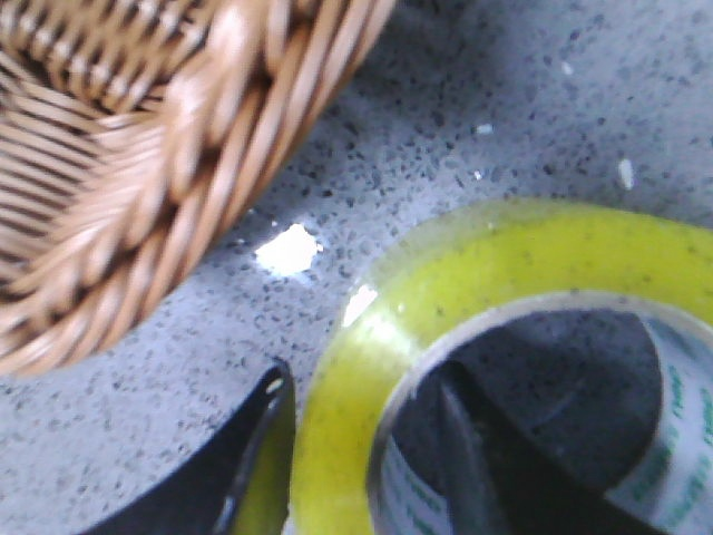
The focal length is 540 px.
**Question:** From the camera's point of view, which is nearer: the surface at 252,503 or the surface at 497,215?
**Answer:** The surface at 252,503.

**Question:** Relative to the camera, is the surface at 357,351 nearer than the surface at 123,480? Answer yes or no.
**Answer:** Yes

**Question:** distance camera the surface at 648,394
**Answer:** The depth is 155 millimetres.

